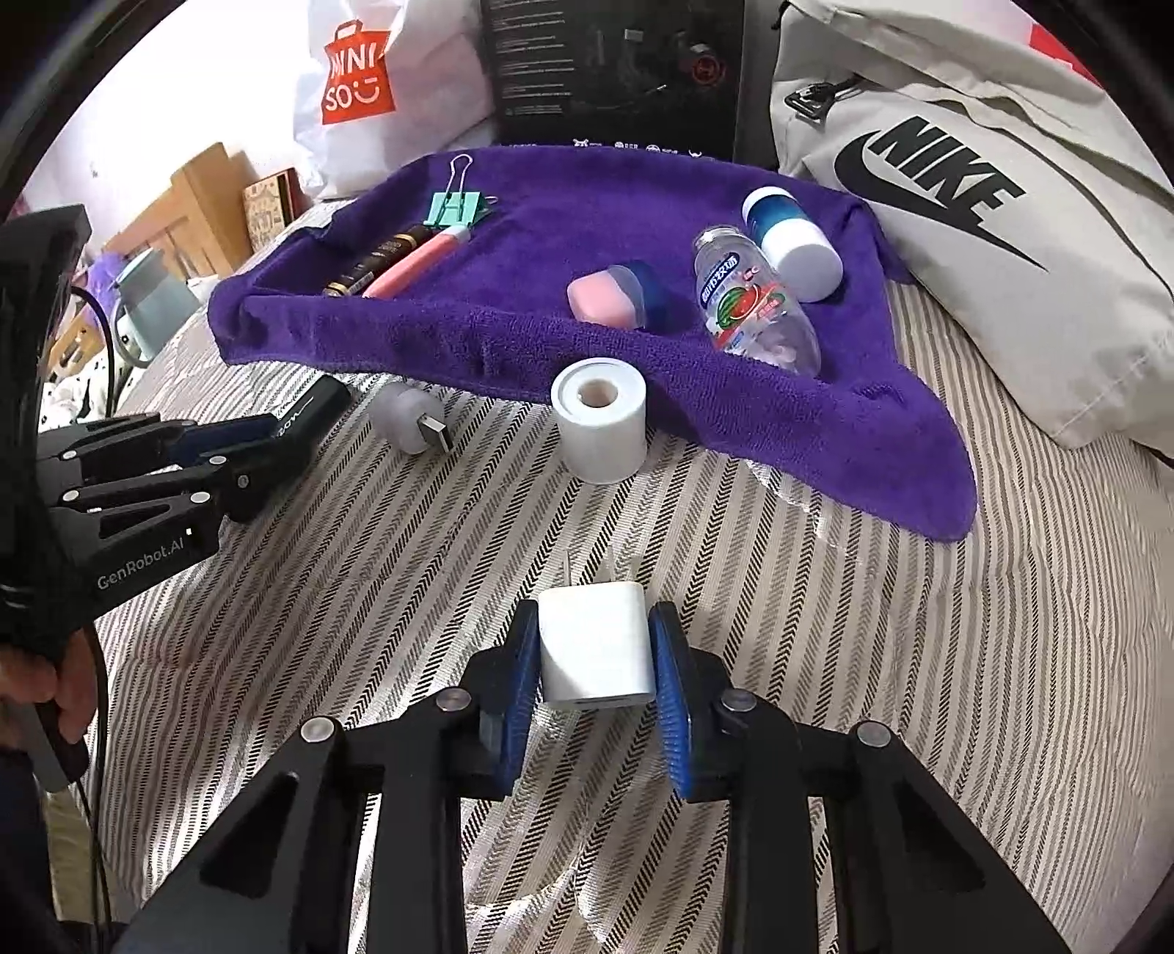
Quick question, how long is the white tape roll at pixel (596, 398) in centimeters?

4.0 cm

How far is the blue-and-white canister from where the picture was taken in centimeters?

16.7 cm

Width across the white tape roll at pixel (596, 398), please. Report lengths in centimeters.

2.5 cm

I want to know how far the white tape roll at pixel (596, 398) is from the white charger at pixel (593, 630). Report lengths in centimeters.

7.2 cm

